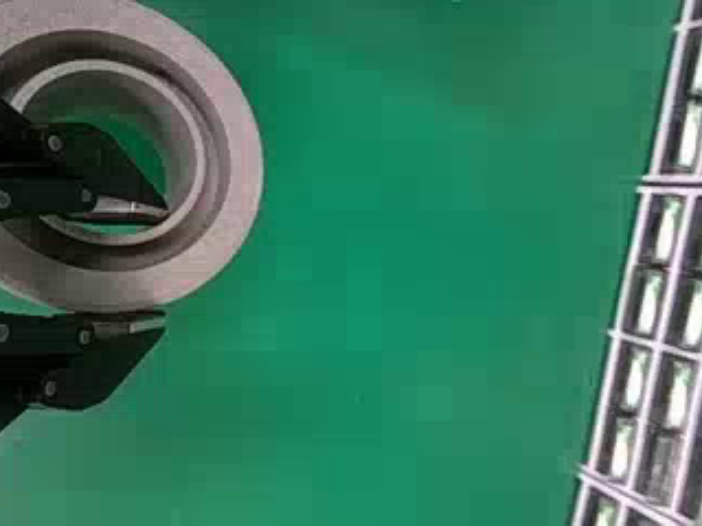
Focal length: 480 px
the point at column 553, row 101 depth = 0.41 m
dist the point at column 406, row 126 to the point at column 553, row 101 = 0.17 m
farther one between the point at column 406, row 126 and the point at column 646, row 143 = the point at column 646, row 143
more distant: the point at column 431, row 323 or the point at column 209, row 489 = the point at column 431, row 323
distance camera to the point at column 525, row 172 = 0.40 m
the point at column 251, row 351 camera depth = 0.28 m
